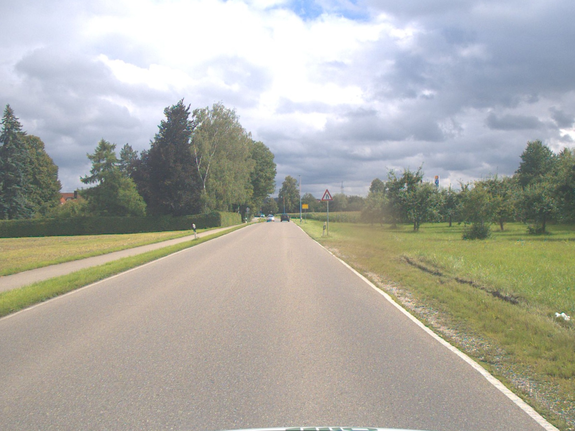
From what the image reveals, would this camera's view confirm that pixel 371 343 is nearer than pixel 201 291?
Yes

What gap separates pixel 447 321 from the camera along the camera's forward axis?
28.2ft

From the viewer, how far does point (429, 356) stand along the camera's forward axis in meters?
6.34

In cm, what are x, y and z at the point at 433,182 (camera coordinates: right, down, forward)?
(1489, -319, 5884)

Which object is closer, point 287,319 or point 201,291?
point 287,319

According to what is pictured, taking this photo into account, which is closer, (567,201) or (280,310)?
(280,310)

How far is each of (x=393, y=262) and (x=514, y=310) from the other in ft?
32.1

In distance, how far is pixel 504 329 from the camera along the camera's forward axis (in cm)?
791

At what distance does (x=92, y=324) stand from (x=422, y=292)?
6454mm

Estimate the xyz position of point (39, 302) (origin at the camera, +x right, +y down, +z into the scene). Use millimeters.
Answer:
(-4507, 1512, 10676)

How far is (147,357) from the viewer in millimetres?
6285

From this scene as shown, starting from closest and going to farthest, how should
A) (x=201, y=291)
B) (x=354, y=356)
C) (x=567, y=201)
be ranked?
(x=354, y=356), (x=201, y=291), (x=567, y=201)

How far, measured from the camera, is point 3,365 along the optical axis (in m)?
6.16

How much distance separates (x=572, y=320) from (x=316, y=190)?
29.8 metres

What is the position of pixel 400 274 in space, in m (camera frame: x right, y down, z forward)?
(2.97, 1.48, 15.13)

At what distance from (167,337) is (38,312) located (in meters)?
3.33

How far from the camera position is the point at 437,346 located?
6758 mm

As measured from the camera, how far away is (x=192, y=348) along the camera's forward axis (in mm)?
6482

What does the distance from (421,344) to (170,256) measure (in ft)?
51.8

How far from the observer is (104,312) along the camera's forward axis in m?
9.35

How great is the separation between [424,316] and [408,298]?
2.26 m

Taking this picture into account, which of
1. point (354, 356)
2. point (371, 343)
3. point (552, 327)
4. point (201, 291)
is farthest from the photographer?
point (201, 291)

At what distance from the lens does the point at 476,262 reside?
54.0ft
